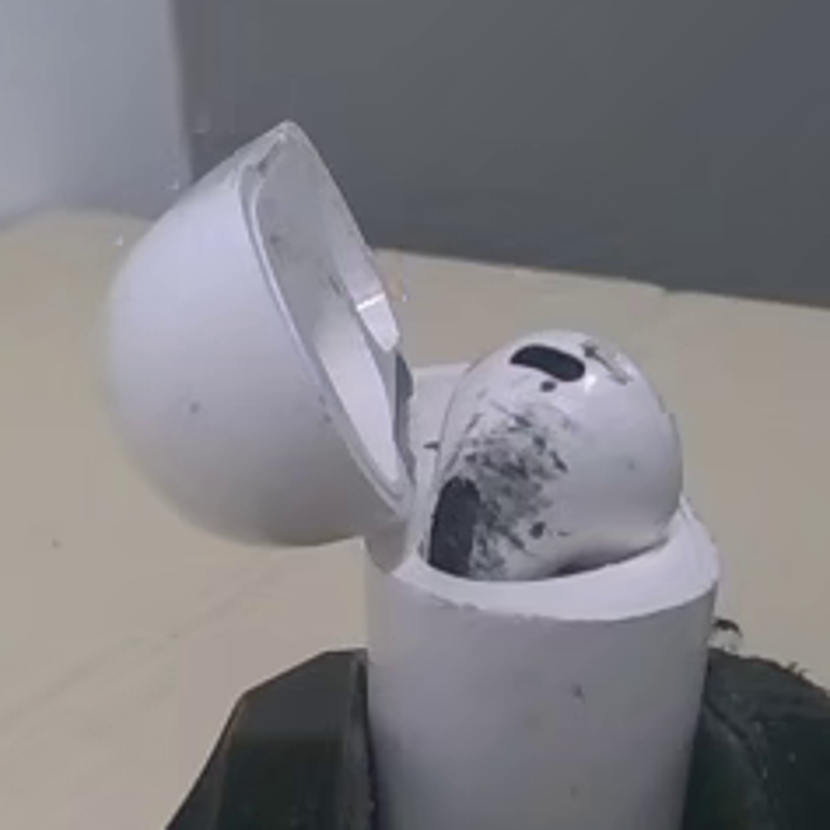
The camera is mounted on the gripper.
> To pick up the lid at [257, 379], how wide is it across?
about 1.7 cm
